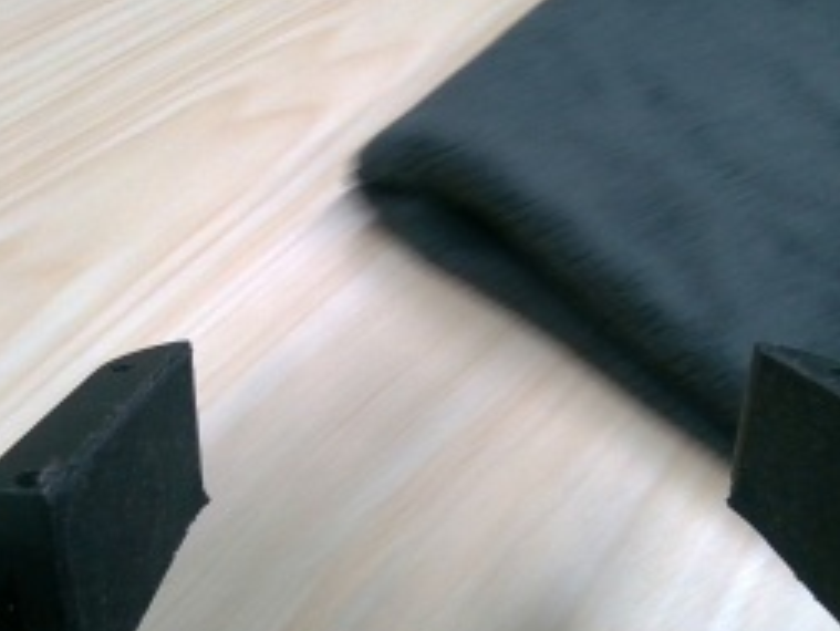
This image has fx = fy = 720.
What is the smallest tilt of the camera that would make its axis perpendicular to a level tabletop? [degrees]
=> 34
